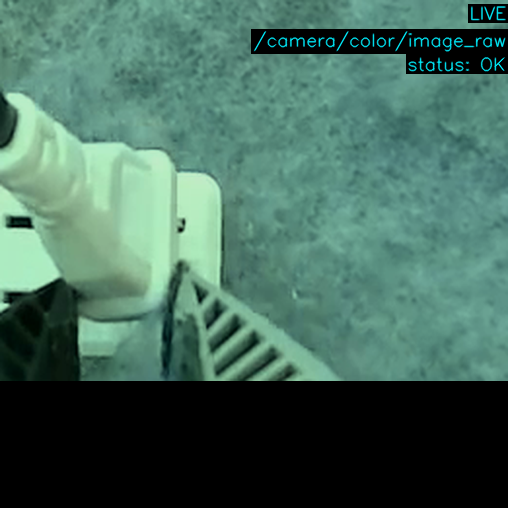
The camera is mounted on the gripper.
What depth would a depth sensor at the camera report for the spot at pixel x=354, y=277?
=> Roughly 13.7 centimeters.
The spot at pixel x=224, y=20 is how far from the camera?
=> 14.2 centimeters, roughly.
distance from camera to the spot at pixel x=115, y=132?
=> 14.0 centimeters or so.
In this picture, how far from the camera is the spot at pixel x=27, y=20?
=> 14.2 centimeters, roughly.
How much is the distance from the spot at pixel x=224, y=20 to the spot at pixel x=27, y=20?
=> About 3.3 centimeters apart.
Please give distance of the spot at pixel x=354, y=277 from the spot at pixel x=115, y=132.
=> I'd say 4.4 centimeters.
